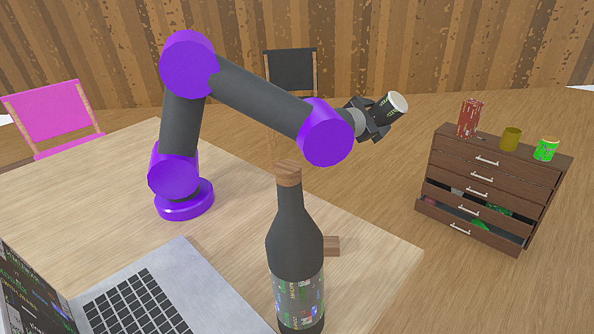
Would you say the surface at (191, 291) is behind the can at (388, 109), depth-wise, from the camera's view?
No.
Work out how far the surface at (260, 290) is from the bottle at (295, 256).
A string stretched from the surface at (260, 290) to the bottle at (295, 256) would measure 227 mm.
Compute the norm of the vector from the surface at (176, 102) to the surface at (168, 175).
The surface at (176, 102) and the surface at (168, 175) are 156 mm apart.
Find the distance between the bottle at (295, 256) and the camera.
Looking through the camera, the bottle at (295, 256) is about 375 mm away.
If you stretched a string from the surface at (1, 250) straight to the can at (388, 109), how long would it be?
As the crow flies, the surface at (1, 250) to the can at (388, 109) is 739 mm.
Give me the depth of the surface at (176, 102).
The range from the camera to the surface at (176, 102) is 607 mm.
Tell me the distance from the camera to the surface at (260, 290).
The estimated depth of the surface at (260, 290) from the camera is 561 mm.
